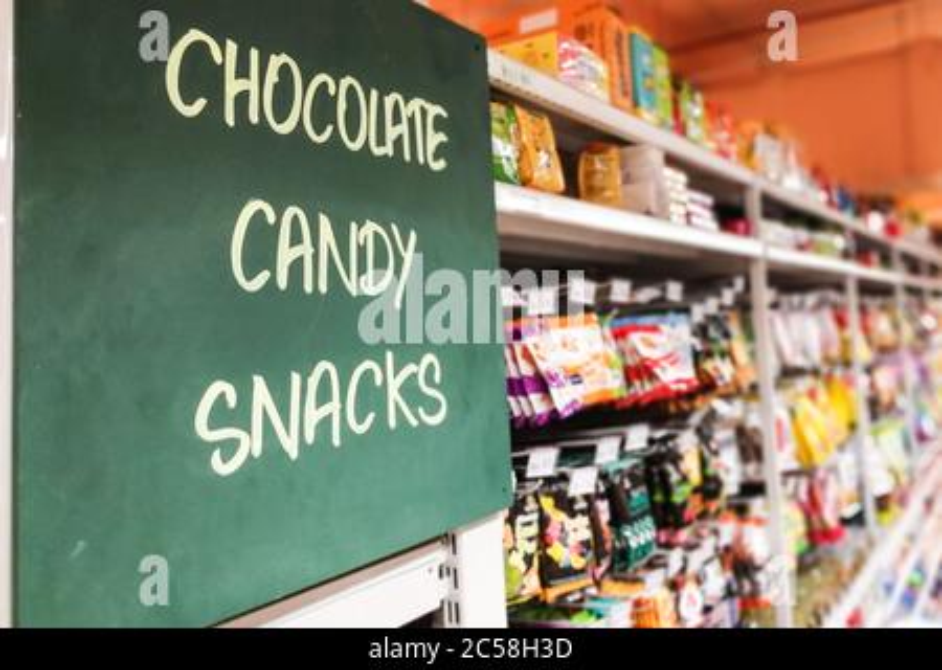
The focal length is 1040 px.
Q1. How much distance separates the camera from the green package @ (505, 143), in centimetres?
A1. The camera is 177 cm from the green package @ (505, 143).

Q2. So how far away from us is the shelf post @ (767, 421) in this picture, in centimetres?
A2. About 273 cm.

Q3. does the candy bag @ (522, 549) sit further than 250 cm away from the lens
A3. No.

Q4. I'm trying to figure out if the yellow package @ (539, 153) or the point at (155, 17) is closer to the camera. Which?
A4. Going with the point at (155, 17).

